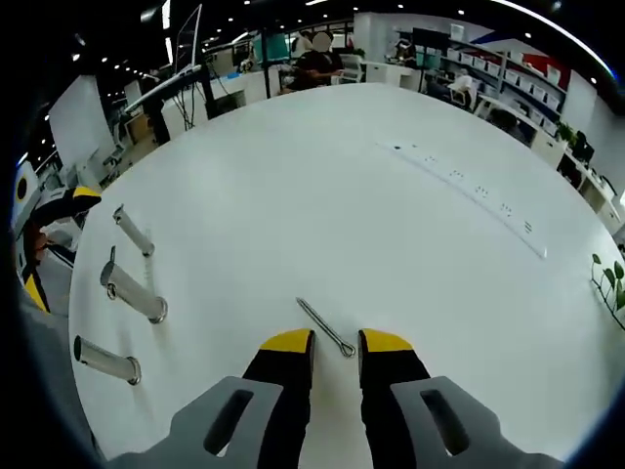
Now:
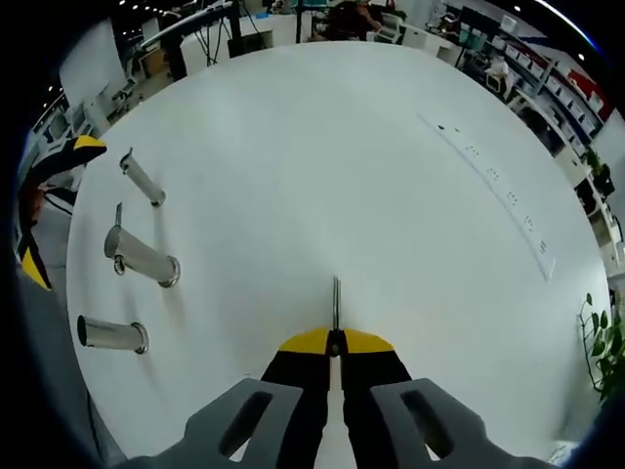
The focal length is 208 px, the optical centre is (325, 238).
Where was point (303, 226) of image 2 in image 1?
[271, 259]
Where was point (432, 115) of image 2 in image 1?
[391, 140]
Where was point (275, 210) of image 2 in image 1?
[247, 249]
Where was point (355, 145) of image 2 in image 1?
[317, 182]
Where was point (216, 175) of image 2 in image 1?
[197, 226]
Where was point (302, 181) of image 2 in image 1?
[269, 221]
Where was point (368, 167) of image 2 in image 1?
[329, 199]
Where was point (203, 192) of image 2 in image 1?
[186, 241]
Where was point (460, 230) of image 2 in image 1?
[430, 236]
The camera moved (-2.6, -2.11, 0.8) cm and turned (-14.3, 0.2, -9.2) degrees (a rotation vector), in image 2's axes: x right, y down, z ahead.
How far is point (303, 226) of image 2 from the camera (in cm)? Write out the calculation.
Match in image 1: (271, 259)
Lens distortion: small
Corrected for the turn = (271, 259) rotated by (14.3, -0.2, 9.2) degrees = (271, 198)
Parallax in x = 271 - 303 = -32 px
Pixels from centre = 271 - 325 = -54 px
Depth = (focal length × move right - pixels from centre × move ahead) / parallax = (208 × (-2.6) - (-54) × 0.8) / (-32) = (-540.8 - (-43.2)) / (-32) = -497.6 / (-32) = 15.6 cm
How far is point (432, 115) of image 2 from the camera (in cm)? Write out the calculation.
Match in image 1: (391, 140)
Lens distortion: too large to triangulate
Estimated depth ≈ 24.0 cm
